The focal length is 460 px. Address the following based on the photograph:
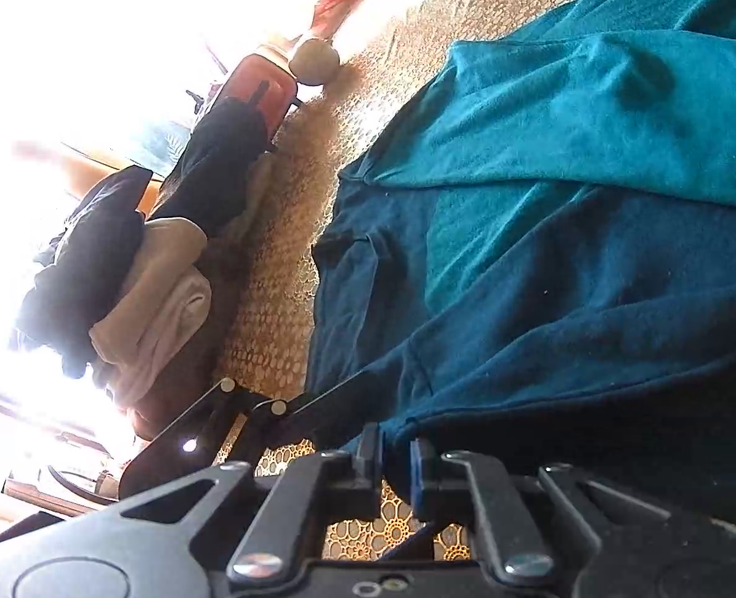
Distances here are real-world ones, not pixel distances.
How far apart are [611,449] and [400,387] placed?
0.14 metres

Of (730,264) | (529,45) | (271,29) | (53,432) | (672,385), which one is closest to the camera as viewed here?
(672,385)

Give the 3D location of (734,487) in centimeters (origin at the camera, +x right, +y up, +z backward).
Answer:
(12.4, -6.3, -10.9)

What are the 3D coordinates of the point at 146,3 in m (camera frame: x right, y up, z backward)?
(-0.836, 1.107, -1.298)

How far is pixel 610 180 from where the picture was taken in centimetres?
20.9

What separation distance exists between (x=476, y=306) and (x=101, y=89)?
1.93 meters

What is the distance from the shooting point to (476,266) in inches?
10.74

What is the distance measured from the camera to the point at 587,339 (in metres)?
0.14

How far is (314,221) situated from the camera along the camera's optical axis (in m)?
0.51

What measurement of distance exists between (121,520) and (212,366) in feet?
1.74

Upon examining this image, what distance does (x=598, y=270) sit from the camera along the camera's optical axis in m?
0.20

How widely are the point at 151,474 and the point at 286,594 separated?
6.61 inches

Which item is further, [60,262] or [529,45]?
[60,262]

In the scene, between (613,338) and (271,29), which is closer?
(613,338)

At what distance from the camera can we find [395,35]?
607 millimetres

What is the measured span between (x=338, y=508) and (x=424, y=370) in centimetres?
17.5

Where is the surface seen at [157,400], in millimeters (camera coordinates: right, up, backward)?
(-261, -122, -516)

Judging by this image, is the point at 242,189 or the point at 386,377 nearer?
the point at 386,377

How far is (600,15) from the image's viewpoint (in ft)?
0.87

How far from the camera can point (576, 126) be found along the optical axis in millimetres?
243

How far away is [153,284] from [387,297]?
0.30 m

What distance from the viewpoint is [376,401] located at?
0.26 metres

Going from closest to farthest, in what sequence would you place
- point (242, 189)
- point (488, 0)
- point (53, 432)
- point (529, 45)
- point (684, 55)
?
point (684, 55) < point (529, 45) < point (488, 0) < point (242, 189) < point (53, 432)
